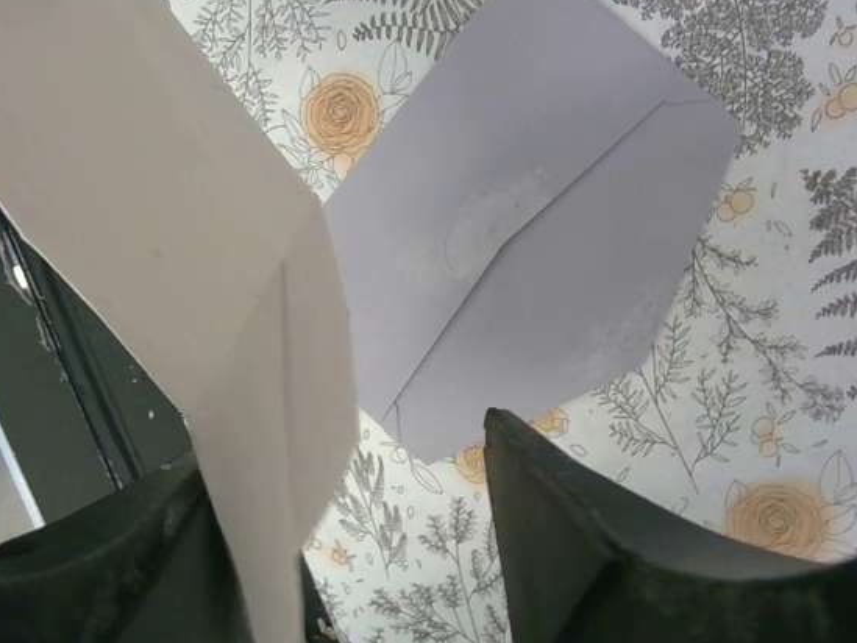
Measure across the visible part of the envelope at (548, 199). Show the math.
True span ~ 21.8 cm
Opposite edges: (377, 418), (661, 56)
Span in the image = sqrt((661 - 377)**2 + (418 - 56)**2) = 460 px
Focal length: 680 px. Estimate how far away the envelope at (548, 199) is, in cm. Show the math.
Depth = focal length * true span / span in the image = 680 * 21.8 / 460 = 32.2 cm
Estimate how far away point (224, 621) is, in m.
0.112
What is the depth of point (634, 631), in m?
0.063
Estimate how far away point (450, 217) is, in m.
0.332
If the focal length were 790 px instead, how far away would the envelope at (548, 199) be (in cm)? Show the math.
Depth = focal length * true span / span in the image = 790 * 21.8 / 460 = 37.4 cm
